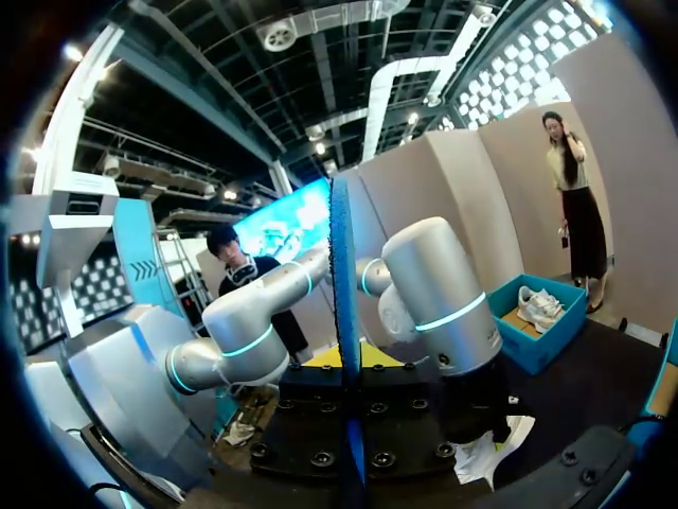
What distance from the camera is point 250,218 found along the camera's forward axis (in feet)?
5.847

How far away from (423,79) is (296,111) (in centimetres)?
342.3

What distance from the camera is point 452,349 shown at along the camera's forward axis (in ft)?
0.696

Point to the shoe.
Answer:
(494,446)

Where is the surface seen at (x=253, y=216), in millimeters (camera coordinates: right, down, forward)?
(-870, -384, 1776)

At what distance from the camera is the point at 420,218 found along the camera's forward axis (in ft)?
6.004

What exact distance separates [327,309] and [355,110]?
4.959 metres

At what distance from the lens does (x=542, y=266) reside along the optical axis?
170.7cm

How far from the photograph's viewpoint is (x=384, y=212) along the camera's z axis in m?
1.950

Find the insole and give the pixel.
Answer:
[341,308]

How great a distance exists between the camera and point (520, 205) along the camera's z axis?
171.5cm

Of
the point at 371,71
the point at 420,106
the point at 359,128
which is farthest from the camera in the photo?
the point at 359,128

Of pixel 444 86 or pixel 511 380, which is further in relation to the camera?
pixel 444 86

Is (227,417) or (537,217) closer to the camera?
(537,217)

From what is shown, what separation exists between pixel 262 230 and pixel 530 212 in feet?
8.308

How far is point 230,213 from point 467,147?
6.753 m

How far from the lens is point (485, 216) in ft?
5.629

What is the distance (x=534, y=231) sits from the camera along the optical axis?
167.9cm

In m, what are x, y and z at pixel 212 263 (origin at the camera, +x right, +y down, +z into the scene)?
(-1.607, 0.027, 2.173)
